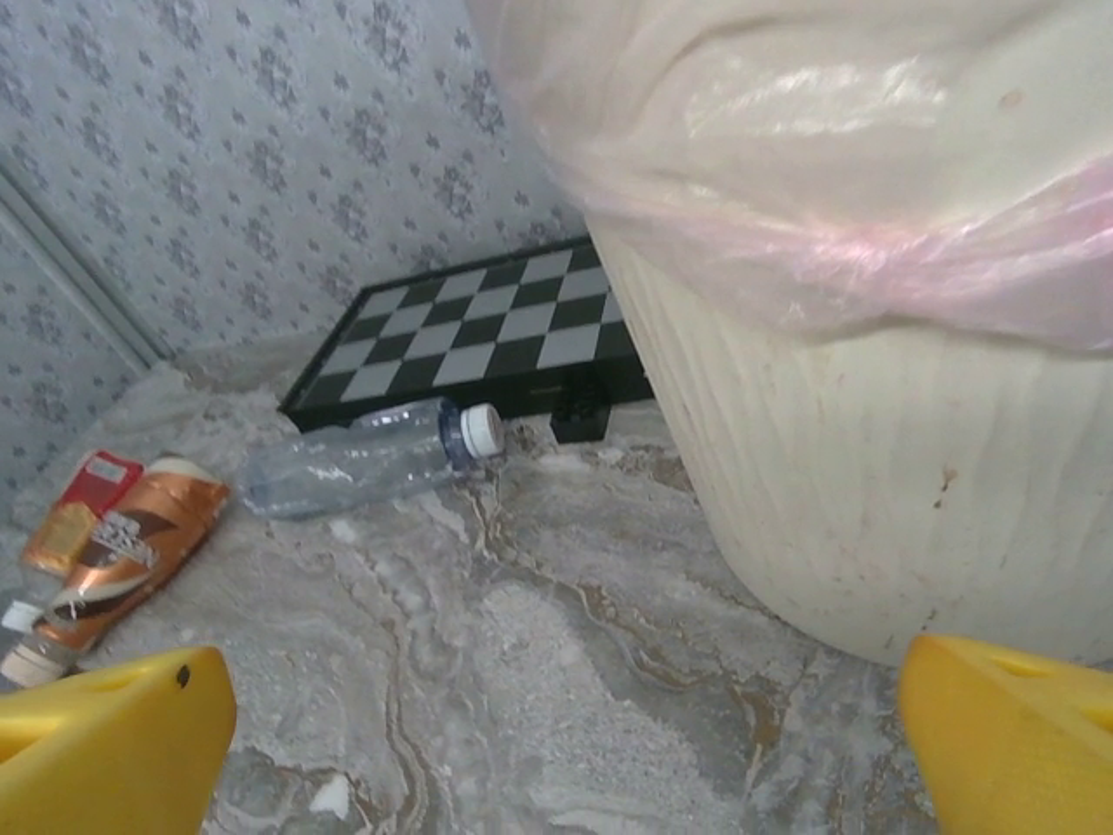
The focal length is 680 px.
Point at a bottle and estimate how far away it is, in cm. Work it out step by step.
Pixel: (411, 447)
Opposite edges: (240, 497), (499, 423)
Span in pixels = √((499 - 240)² + (497 - 423)²) = 269 px
True span ≈ 18.5 cm
Depth = focal length × true span / span in pixels = 680 × 18.5 / 269 = 46.8 cm
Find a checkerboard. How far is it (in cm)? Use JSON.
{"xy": [493, 331], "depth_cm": 50.6}
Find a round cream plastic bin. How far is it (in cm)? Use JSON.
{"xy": [901, 482], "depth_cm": 19.1}
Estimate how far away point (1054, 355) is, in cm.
14.7
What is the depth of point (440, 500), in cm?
44.6
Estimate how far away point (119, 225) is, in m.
0.726
